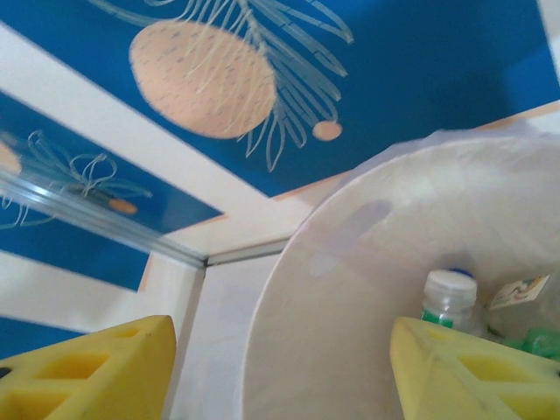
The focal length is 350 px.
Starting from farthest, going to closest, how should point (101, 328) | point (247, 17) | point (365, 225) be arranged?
point (101, 328) → point (247, 17) → point (365, 225)

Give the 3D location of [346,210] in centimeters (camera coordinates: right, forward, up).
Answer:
(5.2, 26.4, 0.0)

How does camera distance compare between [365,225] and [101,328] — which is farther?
[101,328]

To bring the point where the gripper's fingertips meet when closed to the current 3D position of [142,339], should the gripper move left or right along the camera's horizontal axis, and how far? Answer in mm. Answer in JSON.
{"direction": "left", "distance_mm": 32}

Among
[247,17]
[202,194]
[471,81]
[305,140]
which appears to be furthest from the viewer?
[202,194]

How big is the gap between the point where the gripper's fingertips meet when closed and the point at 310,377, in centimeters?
21.4

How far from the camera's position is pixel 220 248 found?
865 millimetres

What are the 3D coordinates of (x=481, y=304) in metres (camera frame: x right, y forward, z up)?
(0.199, 0.334, -0.093)

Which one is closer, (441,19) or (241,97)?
(441,19)

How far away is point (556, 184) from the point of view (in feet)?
0.629

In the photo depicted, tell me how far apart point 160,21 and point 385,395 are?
42.7 centimetres

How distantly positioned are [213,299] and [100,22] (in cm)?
61.9

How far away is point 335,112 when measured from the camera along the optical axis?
402 mm

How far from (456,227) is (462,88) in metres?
0.157

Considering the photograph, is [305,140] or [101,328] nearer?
[305,140]

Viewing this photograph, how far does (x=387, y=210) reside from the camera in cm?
27.1

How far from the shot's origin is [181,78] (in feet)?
1.280

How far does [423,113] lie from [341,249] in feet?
0.662

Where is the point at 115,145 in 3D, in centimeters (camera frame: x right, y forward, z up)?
(-25.3, 53.2, 10.0)

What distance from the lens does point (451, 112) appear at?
37.5cm

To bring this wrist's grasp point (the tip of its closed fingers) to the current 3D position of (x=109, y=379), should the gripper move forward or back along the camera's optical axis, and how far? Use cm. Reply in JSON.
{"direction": "back", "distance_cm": 3.2}

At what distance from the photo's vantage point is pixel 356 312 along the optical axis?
0.320 meters

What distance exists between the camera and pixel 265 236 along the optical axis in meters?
0.759

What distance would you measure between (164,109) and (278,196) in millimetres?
238

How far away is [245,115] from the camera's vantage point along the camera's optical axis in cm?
43.1

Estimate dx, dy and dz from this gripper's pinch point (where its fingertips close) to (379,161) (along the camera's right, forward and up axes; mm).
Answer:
(69, 145, 68)

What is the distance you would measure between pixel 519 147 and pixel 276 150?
0.331 metres
